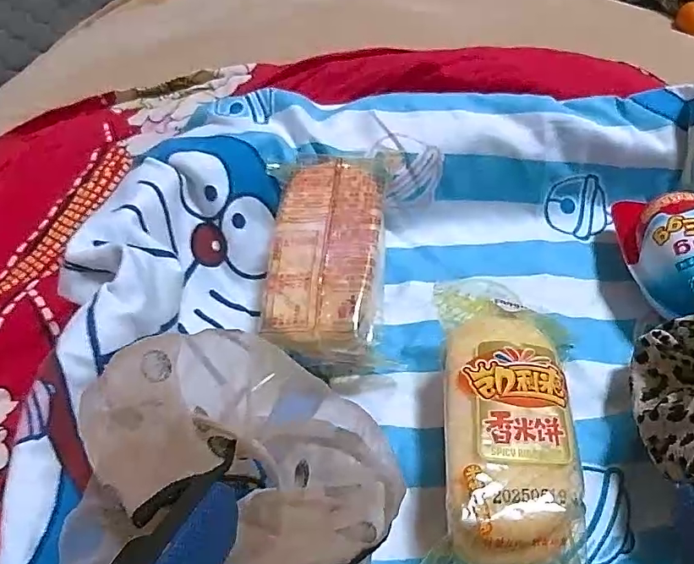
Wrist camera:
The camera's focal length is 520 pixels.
At which pixel can you see a yellow rice-cracker pack, and how far away, in cm? It may not be in the frame, in which case answer absent.
(512, 436), 13.2 centimetres
Is an orange cracker pack visible? Reply YES or NO.
YES
Which of the egg-shaped toy pack and point (193, 33) is at the greater distance from the camera? It may not be in the frame, in which case answer absent.
That's point (193, 33).
For this image, determine the depth of point (104, 489).
I'd estimate 11.5 centimetres.
Give the pixel coordinates of the blue-striped cartoon cloth. It may not be in the frame, in which case answer absent.
(509, 174)
